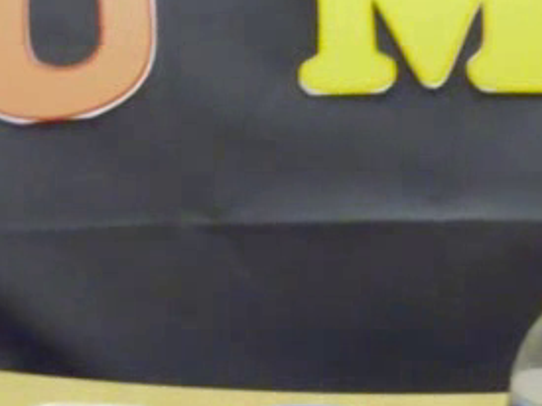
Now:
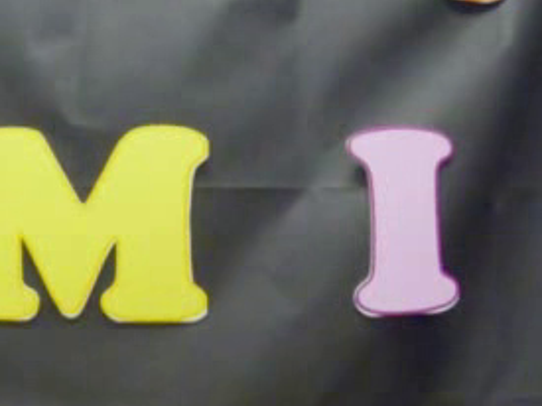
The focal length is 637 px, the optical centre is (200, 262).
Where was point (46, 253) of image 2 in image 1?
[401, 14]
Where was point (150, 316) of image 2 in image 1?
[524, 86]
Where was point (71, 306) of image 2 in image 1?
[434, 75]
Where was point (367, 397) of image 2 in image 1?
out of view
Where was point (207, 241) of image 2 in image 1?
out of view
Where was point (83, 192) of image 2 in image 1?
out of view
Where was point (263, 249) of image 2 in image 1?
out of view
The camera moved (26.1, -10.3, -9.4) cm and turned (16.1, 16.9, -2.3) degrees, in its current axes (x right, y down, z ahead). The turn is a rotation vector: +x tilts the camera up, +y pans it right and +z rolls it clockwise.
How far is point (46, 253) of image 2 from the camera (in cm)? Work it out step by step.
Same point in image 1: (401, 14)
Lens distortion: too large to triangulate
Depth ~ 90.2 cm
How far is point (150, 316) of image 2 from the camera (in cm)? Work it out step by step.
Same point in image 1: (524, 86)
Lens distortion: too large to triangulate
Depth ~ 91.1 cm
